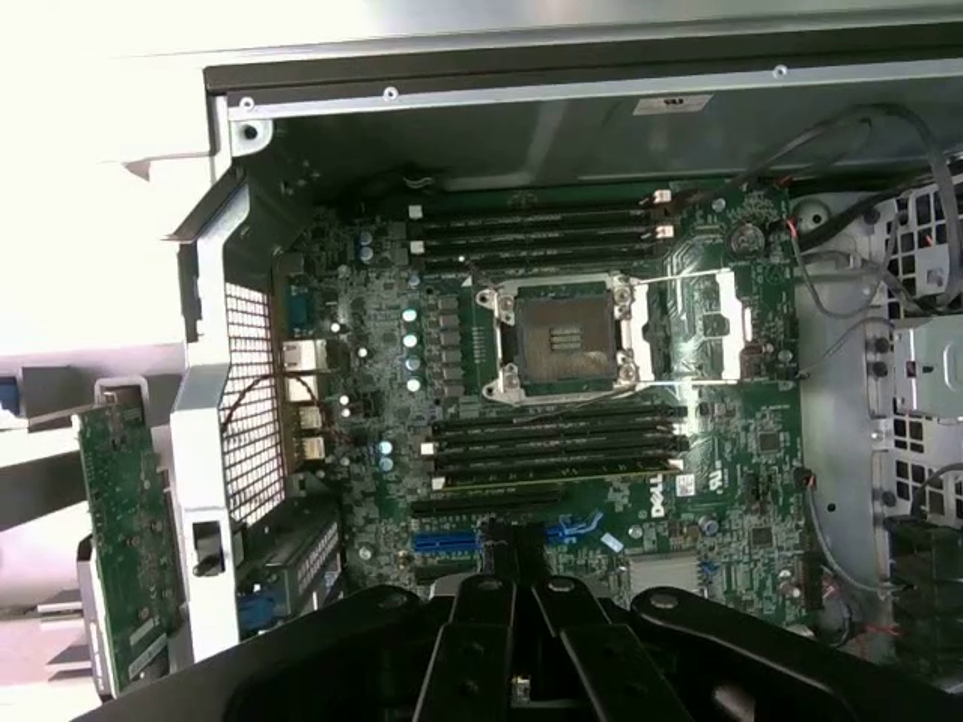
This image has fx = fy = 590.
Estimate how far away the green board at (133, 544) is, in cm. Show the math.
Physical size ≈ 14.3 cm
Edge pixels: (114, 405), (149, 662)
Apparent size = sqrt((149 - 114)^2 + (662 - 405)^2) = 259 px
Depth = focal length * physical size / apparent size = 590 * 14.3 / 259 = 32.6 cm
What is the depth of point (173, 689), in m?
0.076
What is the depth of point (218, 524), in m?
0.206
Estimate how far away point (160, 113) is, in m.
0.202
